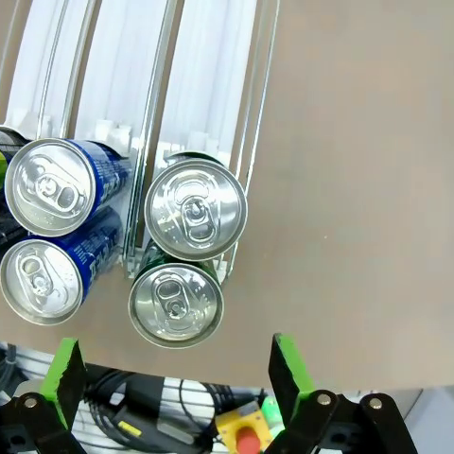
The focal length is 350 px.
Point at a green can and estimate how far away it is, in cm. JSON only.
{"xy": [177, 300], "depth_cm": 18.1}
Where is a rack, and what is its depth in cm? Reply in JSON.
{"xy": [139, 148], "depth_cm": 29.1}
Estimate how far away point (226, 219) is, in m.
0.172
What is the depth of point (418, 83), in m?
0.283
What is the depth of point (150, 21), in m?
0.267
